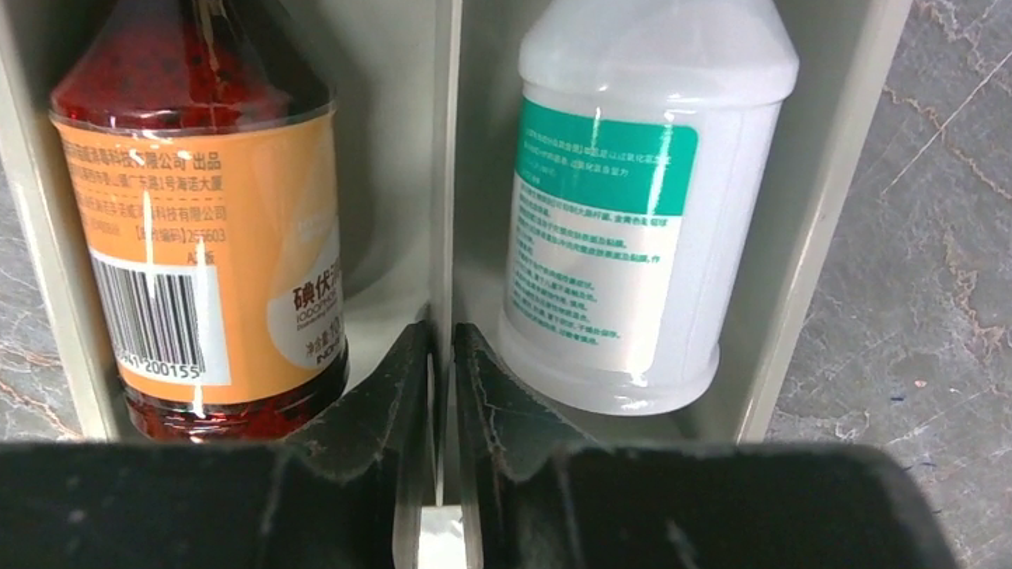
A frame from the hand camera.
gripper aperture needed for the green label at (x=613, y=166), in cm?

I'd put it at 1.5 centimeters.

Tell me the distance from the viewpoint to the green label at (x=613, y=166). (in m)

Looks like 0.099 meters.

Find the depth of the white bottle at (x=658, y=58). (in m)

It's roughly 0.092 meters from the lens.

